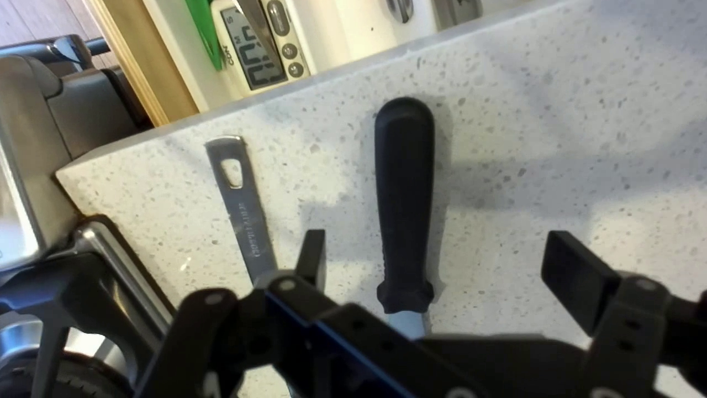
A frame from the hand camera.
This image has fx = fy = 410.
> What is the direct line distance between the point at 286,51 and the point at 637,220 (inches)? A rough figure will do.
Around 11 inches.
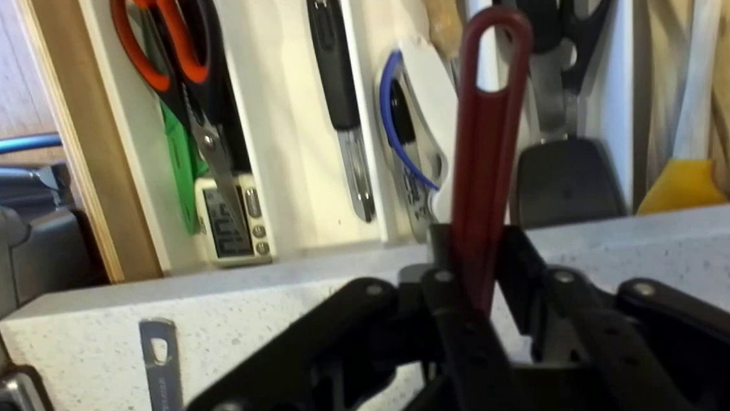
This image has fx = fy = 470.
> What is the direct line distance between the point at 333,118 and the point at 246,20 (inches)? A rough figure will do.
Around 4 inches.
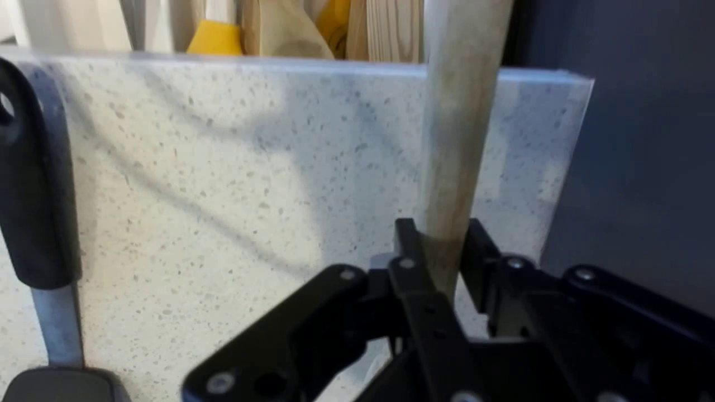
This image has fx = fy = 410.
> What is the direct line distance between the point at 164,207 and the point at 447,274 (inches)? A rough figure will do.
Around 6 inches.
